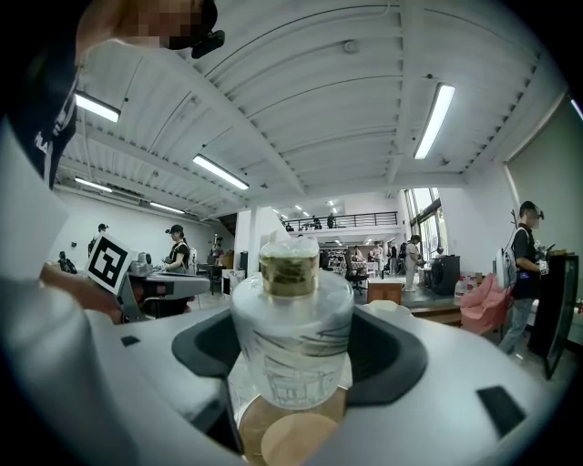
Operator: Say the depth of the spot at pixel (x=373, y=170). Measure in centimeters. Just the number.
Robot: 243.9
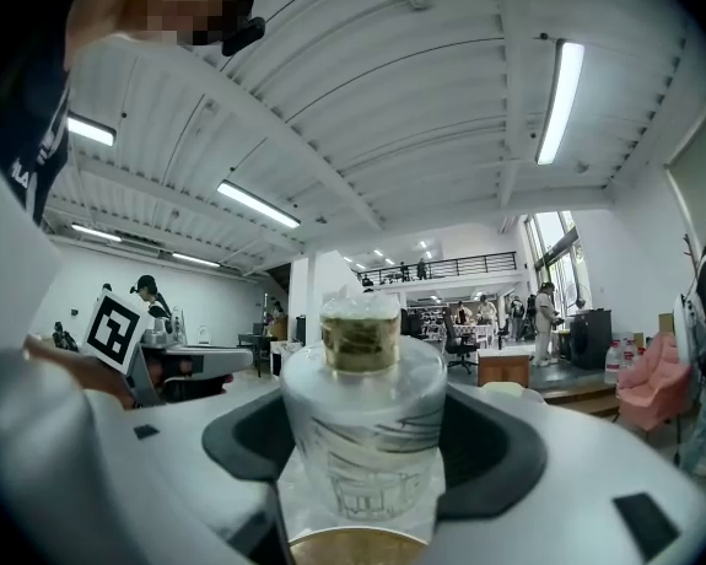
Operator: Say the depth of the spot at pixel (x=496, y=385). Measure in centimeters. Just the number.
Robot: 155.9
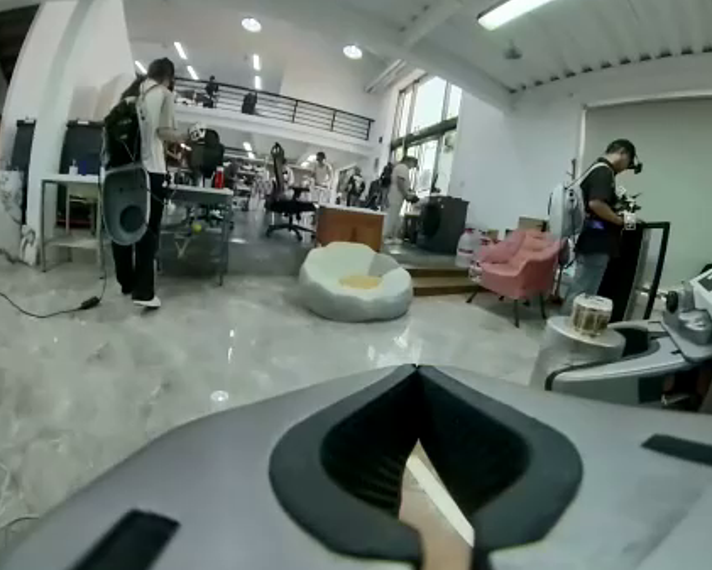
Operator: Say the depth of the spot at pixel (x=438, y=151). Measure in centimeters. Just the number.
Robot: 465.6
